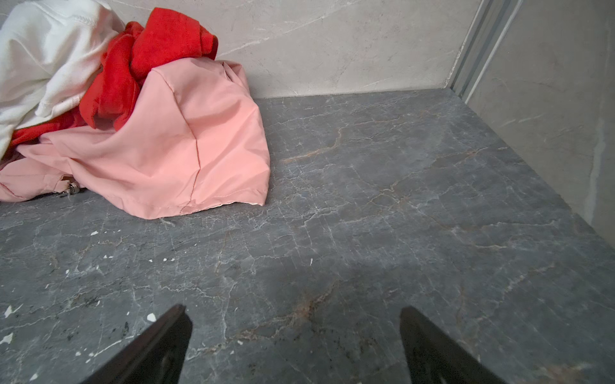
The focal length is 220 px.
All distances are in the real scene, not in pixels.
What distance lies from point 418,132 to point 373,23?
18.1 centimetres

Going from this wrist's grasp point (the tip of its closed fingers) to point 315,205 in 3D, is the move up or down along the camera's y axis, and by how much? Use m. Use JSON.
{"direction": "up", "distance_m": 0.038}

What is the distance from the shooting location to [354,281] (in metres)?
0.18

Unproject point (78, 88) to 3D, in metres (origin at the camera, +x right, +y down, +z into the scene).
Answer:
(-0.252, -0.114, 0.252)

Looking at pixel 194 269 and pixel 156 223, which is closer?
pixel 194 269

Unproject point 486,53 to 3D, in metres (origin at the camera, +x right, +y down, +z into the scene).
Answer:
(0.299, -0.203, 0.336)

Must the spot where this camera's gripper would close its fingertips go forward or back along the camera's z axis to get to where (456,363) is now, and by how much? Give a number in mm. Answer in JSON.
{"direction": "back", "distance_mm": 32}

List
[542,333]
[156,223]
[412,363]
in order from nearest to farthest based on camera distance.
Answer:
[412,363] < [542,333] < [156,223]

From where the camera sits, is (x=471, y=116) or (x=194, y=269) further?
(x=471, y=116)

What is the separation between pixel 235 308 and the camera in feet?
0.56

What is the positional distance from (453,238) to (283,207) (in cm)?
16.5

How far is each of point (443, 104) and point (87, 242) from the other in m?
0.50

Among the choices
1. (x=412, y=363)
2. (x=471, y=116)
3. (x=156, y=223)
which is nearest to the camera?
(x=412, y=363)

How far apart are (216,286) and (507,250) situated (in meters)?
0.26

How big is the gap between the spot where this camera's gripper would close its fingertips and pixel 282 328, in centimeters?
8.1

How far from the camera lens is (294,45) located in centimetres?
36.6

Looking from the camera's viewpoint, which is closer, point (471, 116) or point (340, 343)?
point (340, 343)

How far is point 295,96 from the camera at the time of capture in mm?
424

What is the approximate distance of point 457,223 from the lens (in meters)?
0.21

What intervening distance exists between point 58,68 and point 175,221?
0.21m

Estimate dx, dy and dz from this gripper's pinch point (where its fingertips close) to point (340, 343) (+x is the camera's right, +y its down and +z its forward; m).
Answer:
(0.034, 0.050, 0.059)

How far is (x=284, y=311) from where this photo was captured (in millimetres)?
169

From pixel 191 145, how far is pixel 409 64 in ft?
1.25

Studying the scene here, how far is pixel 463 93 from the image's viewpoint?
0.38m

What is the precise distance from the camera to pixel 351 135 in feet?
1.01

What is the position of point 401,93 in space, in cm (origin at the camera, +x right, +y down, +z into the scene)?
(18.5, -16.0, 37.3)

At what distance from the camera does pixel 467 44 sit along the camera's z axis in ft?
1.14
